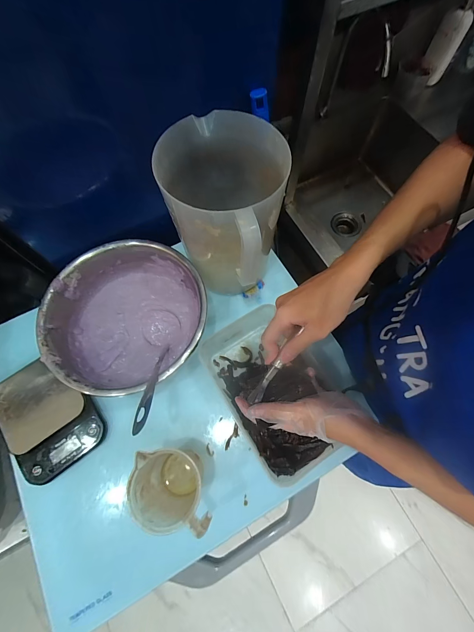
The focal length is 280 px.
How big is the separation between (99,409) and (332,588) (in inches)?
44.31

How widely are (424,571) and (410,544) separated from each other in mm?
98

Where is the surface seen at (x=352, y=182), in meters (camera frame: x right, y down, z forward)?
(0.449, -0.513, 1.070)

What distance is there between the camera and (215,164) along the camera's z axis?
1.570 ft

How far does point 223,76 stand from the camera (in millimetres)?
711

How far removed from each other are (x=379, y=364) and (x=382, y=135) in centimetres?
102.0

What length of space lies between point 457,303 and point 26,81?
2.724 ft

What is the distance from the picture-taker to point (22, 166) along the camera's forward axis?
0.650 m

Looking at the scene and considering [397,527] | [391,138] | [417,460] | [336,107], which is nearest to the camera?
[417,460]

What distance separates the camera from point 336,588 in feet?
3.340

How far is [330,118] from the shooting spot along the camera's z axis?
0.888m

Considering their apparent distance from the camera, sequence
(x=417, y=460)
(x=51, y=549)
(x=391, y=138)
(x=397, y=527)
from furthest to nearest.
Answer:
(x=397, y=527) > (x=391, y=138) > (x=51, y=549) > (x=417, y=460)

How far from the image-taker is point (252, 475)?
47.2cm

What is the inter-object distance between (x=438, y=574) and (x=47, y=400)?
4.798 feet

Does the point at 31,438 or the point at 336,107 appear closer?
the point at 31,438

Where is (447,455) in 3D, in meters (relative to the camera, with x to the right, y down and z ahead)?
(0.206, 0.136, 0.275)

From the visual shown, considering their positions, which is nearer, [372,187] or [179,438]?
[179,438]

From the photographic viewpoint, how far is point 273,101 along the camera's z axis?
79.6cm

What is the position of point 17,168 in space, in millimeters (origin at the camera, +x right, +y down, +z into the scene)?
(-507, -341, 649)

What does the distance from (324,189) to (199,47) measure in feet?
2.118

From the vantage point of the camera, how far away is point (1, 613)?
1096mm

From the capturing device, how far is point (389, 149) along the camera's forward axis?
1.019 m

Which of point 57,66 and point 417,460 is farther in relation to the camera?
point 57,66
